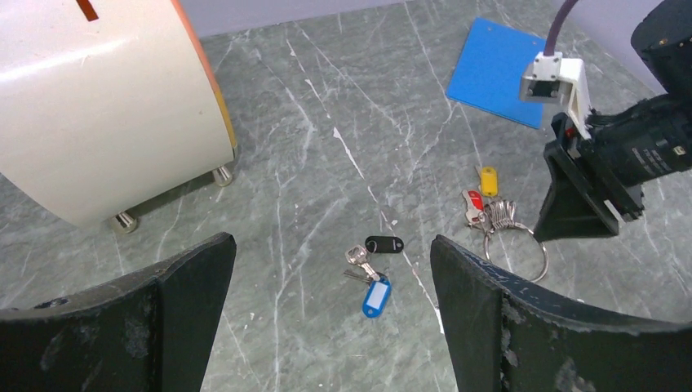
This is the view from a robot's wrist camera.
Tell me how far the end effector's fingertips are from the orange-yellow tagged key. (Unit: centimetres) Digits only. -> 40.8
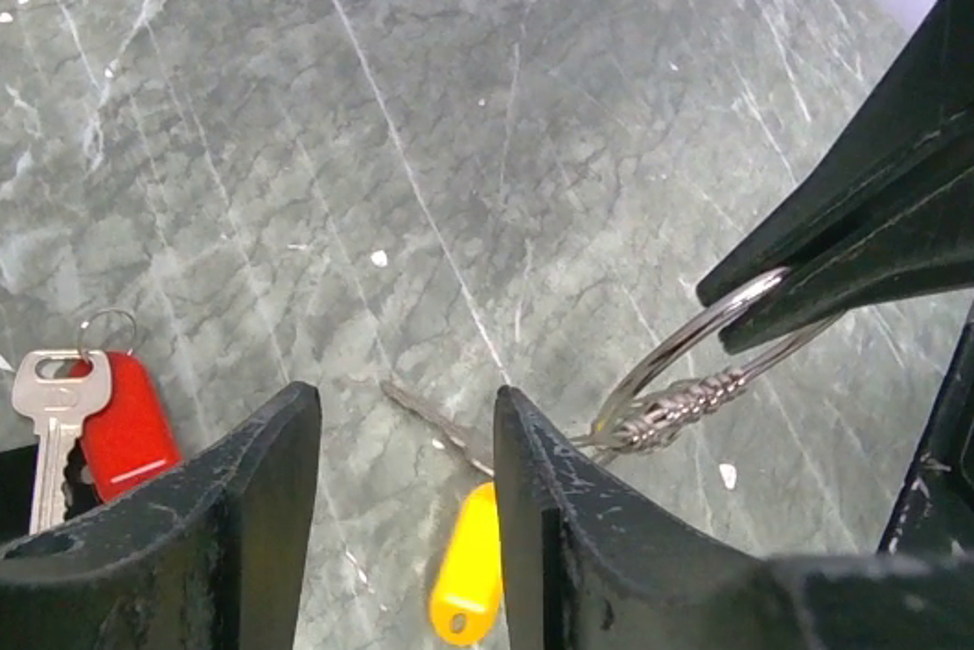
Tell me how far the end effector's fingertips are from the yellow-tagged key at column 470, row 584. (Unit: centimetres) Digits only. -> 11.0
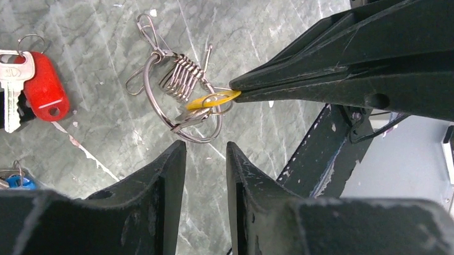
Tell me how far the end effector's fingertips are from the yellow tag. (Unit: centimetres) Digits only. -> 3.0
